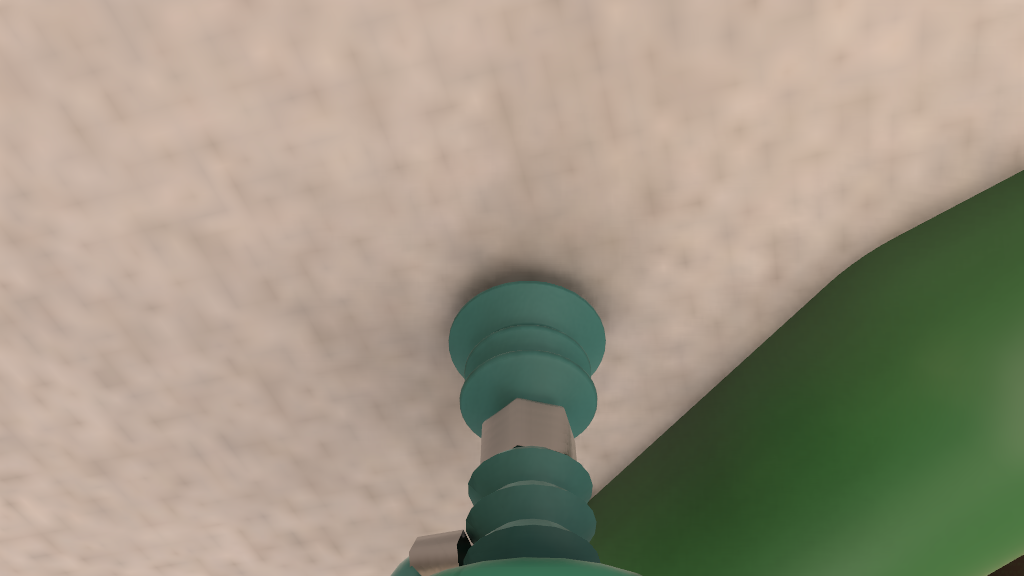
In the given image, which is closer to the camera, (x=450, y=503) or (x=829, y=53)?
(x=829, y=53)

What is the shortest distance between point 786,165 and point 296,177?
0.229 feet

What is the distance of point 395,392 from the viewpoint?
13.6cm

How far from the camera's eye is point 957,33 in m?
0.098

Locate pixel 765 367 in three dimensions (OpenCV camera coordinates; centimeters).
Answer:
(4.2, 1.3, 12.6)

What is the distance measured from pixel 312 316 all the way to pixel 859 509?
9.0 centimetres

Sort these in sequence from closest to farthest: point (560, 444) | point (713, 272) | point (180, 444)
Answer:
point (560, 444) → point (713, 272) → point (180, 444)

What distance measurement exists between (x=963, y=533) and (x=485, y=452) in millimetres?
72

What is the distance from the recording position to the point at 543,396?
0.350ft

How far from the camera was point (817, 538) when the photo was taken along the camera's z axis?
120 millimetres

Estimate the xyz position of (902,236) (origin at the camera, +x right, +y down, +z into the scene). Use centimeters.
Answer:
(5.9, -0.8, 11.6)

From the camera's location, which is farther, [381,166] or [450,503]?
[450,503]

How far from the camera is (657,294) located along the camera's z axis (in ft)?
0.403

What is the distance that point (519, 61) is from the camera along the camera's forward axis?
0.100m

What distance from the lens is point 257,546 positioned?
6.42 inches

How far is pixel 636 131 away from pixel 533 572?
62mm

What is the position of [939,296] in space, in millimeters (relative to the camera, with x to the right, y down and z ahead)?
(60, 1, 108)

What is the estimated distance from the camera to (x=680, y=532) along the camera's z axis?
134 mm

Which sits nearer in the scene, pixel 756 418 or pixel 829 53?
pixel 829 53

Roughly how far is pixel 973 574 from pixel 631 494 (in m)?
0.055

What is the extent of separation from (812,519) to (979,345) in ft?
0.118

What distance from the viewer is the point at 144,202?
4.44 inches

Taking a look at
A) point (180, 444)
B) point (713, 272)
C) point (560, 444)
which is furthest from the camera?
point (180, 444)
